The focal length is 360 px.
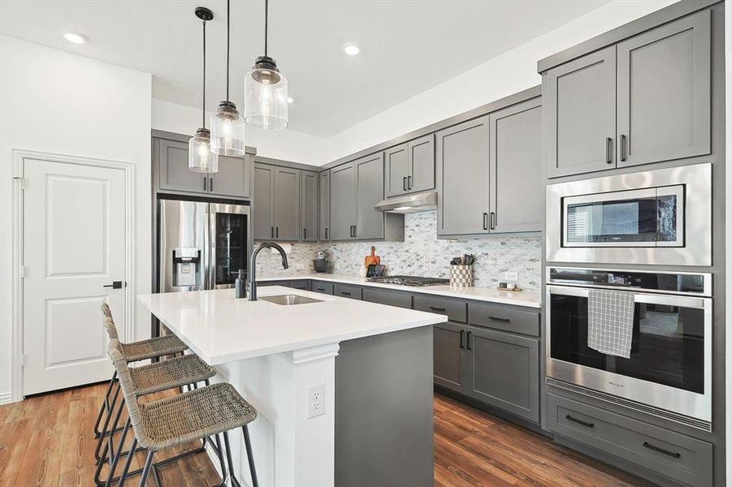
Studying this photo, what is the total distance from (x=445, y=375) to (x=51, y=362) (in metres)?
3.40

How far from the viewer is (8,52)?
3002 mm

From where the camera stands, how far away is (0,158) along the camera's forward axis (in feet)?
9.69

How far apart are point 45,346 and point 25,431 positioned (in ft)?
2.89

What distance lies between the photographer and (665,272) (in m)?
1.82

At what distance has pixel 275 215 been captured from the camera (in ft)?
15.7

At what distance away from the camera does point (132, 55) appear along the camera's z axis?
3264mm

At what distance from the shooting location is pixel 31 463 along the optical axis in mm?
2121

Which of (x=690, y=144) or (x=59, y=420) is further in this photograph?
(x=59, y=420)

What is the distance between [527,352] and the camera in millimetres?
2455

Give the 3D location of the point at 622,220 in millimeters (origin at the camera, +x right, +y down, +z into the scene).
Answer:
(1399, -126, 1988)

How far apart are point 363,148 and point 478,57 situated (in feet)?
6.58

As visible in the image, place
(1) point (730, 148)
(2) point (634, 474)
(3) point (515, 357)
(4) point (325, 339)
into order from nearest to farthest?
(4) point (325, 339), (1) point (730, 148), (2) point (634, 474), (3) point (515, 357)

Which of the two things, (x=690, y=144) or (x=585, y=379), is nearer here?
(x=690, y=144)

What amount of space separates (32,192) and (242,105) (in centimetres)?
225

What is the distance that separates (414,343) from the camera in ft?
5.68

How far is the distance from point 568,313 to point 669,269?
1.87ft

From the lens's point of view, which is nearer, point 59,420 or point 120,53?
point 59,420

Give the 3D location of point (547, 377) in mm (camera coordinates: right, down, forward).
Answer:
(1146, 845, 2307)

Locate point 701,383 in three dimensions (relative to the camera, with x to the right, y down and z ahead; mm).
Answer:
(1582, 661, 1720)

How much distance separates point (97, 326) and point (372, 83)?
3552 millimetres

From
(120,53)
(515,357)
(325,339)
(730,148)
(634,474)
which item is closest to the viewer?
(325,339)

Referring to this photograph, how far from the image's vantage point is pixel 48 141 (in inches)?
124
